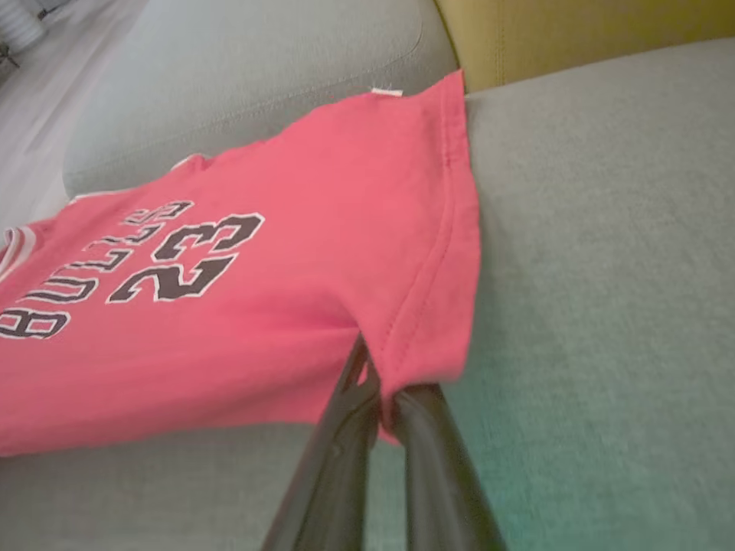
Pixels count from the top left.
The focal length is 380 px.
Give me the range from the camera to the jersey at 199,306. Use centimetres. Approximately 19.3 centimetres.
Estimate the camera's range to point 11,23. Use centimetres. Approximately 245.8 centimetres.
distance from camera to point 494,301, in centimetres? Approximately 17.6 centimetres.
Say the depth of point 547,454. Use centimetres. Approximately 13.5 centimetres.
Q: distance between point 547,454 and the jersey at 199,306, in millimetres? Approximately 172 millimetres.
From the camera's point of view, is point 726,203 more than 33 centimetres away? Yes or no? No.
